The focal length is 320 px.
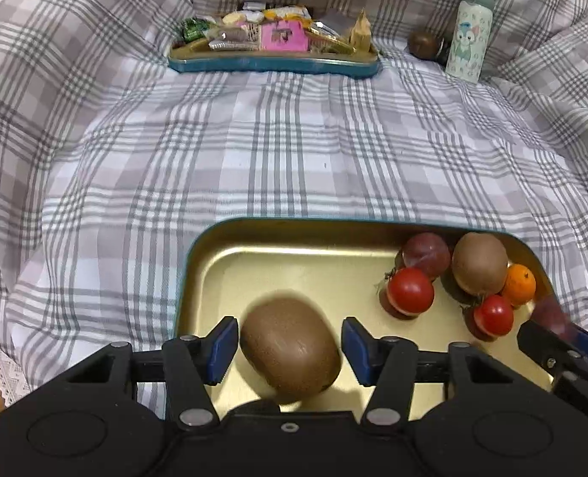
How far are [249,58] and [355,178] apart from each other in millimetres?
234

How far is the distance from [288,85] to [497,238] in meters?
0.28

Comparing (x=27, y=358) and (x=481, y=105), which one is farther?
(x=481, y=105)

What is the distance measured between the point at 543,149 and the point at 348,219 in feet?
1.27

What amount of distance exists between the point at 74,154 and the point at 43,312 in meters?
0.18

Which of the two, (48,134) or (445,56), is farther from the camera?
(445,56)

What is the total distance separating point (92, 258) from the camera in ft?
0.71

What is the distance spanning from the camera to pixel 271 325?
0.14 m

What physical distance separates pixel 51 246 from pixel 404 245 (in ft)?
1.01

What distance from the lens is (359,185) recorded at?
274 mm

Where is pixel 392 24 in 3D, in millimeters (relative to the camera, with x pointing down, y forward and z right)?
(-408, 481, 186)

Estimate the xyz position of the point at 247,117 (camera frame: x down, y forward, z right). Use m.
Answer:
(-0.128, 0.317, -0.049)

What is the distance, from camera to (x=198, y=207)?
0.811 ft

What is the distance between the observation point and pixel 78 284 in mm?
211

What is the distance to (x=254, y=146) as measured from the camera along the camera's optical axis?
295mm

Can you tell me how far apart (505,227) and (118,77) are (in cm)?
50.8

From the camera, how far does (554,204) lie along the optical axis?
299 millimetres

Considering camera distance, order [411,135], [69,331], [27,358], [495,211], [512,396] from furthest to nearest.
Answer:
[411,135] → [495,211] → [69,331] → [27,358] → [512,396]

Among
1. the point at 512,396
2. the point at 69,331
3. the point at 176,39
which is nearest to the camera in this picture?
the point at 512,396

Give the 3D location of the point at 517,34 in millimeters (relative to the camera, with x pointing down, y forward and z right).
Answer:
(-393, 392, 423)

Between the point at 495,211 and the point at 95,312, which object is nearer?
the point at 95,312

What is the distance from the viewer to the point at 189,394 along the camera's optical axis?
0.07m

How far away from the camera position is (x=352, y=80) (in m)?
0.39
